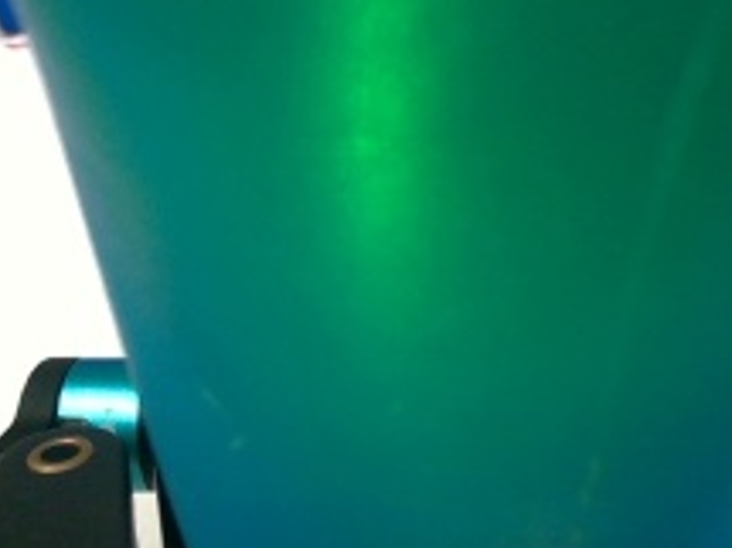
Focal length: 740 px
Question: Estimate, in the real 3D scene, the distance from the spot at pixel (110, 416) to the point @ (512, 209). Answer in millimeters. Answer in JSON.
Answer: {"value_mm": 64}

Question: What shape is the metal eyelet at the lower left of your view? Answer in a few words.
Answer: A round ring, seen as an oval

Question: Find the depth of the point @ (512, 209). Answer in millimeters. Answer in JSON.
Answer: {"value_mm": 41}

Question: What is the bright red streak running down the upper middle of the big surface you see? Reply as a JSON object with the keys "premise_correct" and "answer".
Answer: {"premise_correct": false, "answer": "The bright streak is green, not red; it looks like light reflecting off or glowing through the surface."}

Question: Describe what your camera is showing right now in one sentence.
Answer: A large, smooth teal-green surface with a slanted left edge fills most of the view, with a dark piece holding a metal eyelet and a shiny teal cylindrical part at the lower left.

